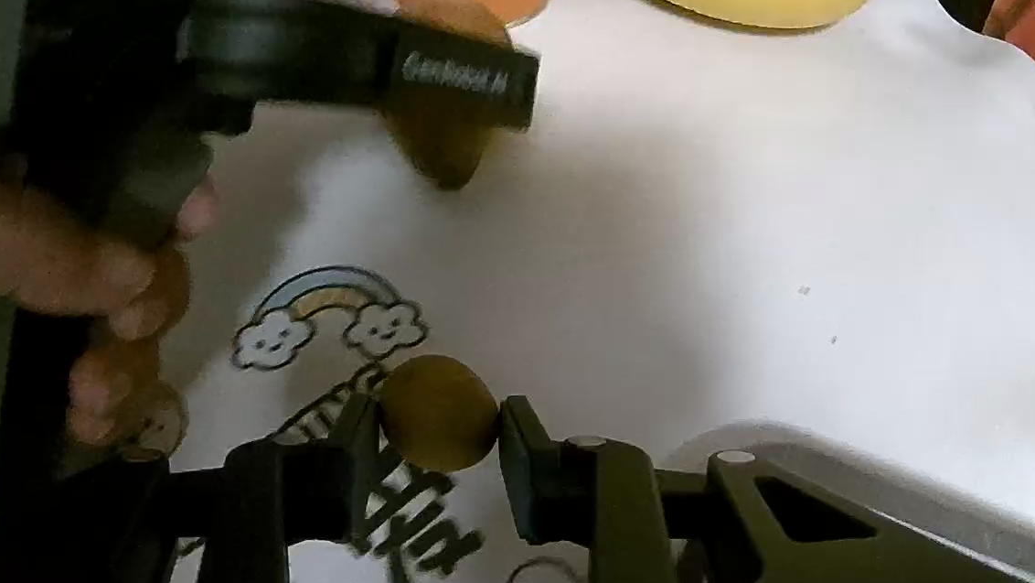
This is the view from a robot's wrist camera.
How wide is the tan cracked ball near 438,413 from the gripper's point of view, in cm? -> The tan cracked ball near 438,413 has a width of 2.5 centimetres.
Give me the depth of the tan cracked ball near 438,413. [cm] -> The range from the camera to the tan cracked ball near 438,413 is 12.9 centimetres.
